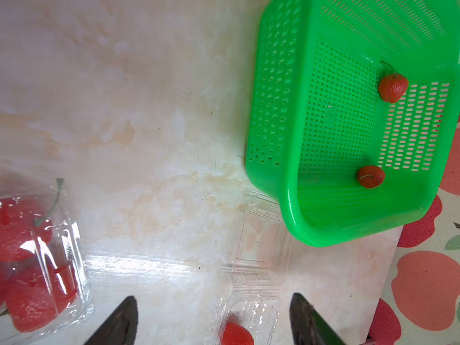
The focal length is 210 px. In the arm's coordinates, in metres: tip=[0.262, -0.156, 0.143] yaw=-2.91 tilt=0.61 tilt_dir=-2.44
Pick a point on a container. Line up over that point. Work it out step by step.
Container: at (0, 285)
Spot straight below the gripper: (139, 215)
Error right in the picture ≈ -0.093 m
Error up in the picture ≈ -0.014 m
Picture right, in the arm's axes = (cos(yaw), sin(yaw)) = (cos(-2.91), sin(-2.91)) = (-0.973, -0.230)
Picture up, in the arm's axes = (-sin(yaw), cos(yaw)) = (0.230, -0.973)
Move = error right * picture right + error up * picture up = -0.093 * (-0.973, -0.230) + (-0.014) * (0.230, -0.973) = (0.087, 0.035) m
Goal = tip + move = (0.262, -0.156) + (0.087, 0.035) = (0.349, -0.121) m
Distance to move = sqrt(0.087^2 + 0.035^2) = 0.094 m
Lined up already (within 0.02 m)? 0.094 >= 0.02, so no
